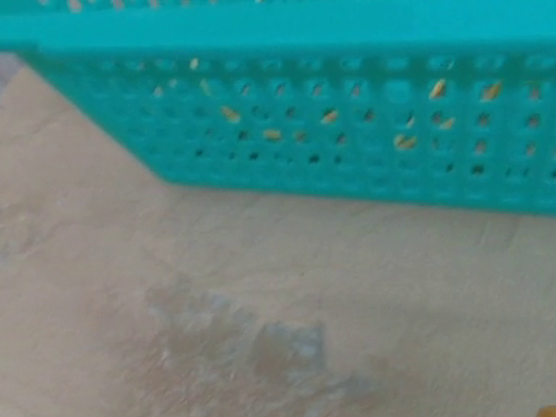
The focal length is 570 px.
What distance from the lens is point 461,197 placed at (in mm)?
199

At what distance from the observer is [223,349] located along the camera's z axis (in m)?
0.194

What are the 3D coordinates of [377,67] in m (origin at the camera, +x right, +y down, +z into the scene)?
(0.023, -0.033, 0.138)

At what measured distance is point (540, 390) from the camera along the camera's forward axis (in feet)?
0.543

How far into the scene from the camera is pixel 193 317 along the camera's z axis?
8.03 inches

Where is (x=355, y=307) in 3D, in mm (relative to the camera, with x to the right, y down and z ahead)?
(26, 34, 194)

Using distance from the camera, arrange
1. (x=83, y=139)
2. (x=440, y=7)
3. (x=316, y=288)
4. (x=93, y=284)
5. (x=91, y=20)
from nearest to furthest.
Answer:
(x=440, y=7) → (x=91, y=20) → (x=316, y=288) → (x=93, y=284) → (x=83, y=139)

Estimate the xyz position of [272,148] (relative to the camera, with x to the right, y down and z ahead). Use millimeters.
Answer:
(-2, -20, 192)

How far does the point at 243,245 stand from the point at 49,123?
0.486 ft

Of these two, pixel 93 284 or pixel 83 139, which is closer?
pixel 93 284

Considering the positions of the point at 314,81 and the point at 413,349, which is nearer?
the point at 314,81

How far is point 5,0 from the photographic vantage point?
0.186 meters

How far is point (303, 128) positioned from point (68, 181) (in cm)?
14.3

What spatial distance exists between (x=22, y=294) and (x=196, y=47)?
0.151 metres

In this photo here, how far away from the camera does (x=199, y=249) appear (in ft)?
0.734

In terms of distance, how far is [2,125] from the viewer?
0.309 metres

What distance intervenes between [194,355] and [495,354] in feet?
0.320

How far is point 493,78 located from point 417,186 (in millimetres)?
67

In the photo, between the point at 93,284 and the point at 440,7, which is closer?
the point at 440,7

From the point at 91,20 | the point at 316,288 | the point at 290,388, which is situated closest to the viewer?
the point at 91,20

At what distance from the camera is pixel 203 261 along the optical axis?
0.721ft

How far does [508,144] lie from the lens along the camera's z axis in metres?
0.160

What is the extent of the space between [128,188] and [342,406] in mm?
138
